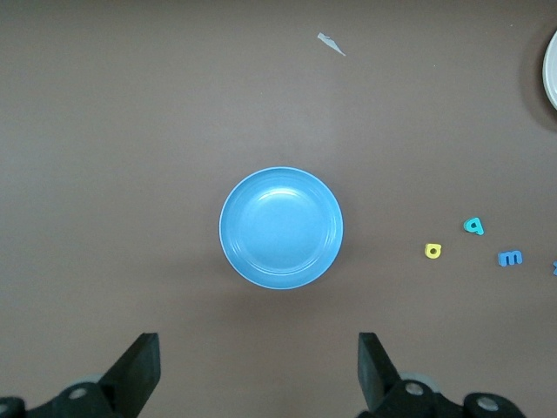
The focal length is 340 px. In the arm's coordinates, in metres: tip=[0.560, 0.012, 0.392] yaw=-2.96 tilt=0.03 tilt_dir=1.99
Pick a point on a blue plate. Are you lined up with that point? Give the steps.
Blue plate: at (281, 217)
Going straight down, the gripper lands at: (273, 222)
Error right in the image ~ 0.014 m
Error up in the image ~ 0.009 m
Image right, in the arm's axes = (cos(yaw), sin(yaw)) = (cos(-2.96), sin(-2.96)) = (-0.984, -0.181)
Image up, in the arm's axes = (-sin(yaw), cos(yaw)) = (0.181, -0.984)
Move = error right * image right + error up * image up = 0.014 * (-0.984, -0.181) + 0.009 * (0.181, -0.984) = (-0.012, -0.011) m
Target = tip + move = (0.560, 0.012) + (-0.012, -0.011) = (0.548, 0.001) m
Length of the move = sqrt((-0.012)**2 + (-0.011)**2) = 0.016 m
Lined up (within 0.02 m)? 0.016 < 0.02, so yes
